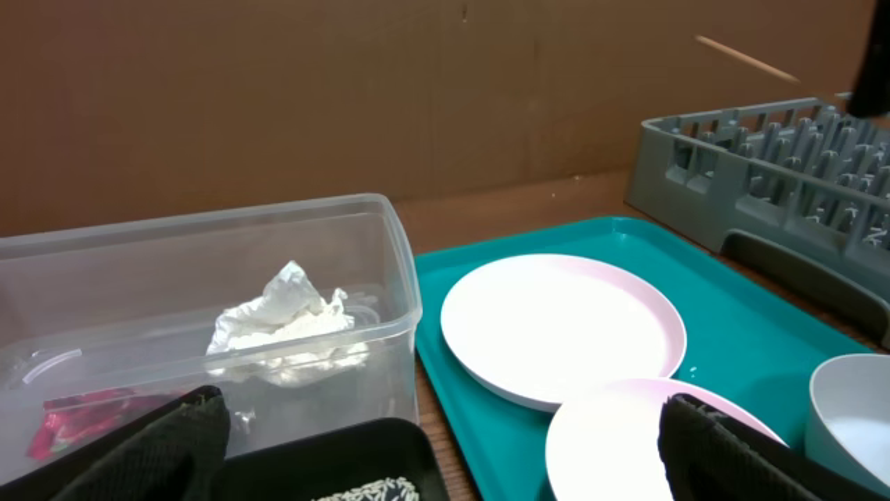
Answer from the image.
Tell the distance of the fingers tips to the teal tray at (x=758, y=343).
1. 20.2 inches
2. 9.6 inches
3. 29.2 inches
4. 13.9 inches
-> 4
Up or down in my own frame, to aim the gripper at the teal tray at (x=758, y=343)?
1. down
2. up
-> 1
